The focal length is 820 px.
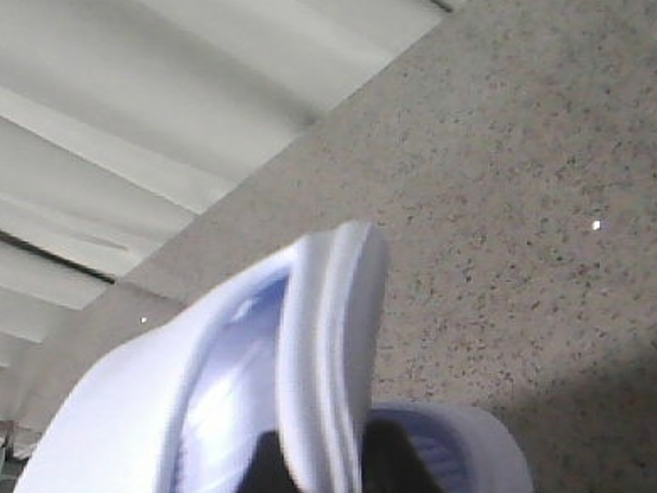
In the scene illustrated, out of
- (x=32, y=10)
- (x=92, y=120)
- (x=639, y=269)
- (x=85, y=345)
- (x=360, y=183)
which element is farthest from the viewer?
(x=85, y=345)

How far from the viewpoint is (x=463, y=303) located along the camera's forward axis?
1.469ft

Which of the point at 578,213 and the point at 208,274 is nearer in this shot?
the point at 578,213

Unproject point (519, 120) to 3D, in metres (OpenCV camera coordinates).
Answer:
(0.108, -0.071, 0.471)

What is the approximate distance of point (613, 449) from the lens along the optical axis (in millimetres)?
332

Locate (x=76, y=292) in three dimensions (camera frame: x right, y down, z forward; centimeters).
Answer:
(-32.0, 5.9, 105.3)

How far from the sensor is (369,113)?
630 mm

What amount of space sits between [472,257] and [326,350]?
0.358 meters

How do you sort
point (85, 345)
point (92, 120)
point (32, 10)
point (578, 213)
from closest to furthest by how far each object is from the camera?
point (578, 213)
point (32, 10)
point (92, 120)
point (85, 345)

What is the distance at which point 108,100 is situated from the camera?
2.290 feet

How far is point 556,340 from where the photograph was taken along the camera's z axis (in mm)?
381

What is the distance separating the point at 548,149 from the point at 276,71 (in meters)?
0.315

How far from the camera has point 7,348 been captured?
123.3cm

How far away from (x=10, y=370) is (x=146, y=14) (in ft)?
2.587

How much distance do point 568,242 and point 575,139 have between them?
0.060m

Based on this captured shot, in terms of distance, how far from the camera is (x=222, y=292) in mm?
156

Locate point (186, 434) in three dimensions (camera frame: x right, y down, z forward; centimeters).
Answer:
(-2.8, 3.8, 16.5)

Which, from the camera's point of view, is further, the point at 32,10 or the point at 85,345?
the point at 85,345

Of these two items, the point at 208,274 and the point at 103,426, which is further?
the point at 208,274

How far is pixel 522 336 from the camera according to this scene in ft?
1.312

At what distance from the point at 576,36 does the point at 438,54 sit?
0.436 feet

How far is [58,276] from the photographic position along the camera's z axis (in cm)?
102.4

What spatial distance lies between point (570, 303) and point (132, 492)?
0.915ft
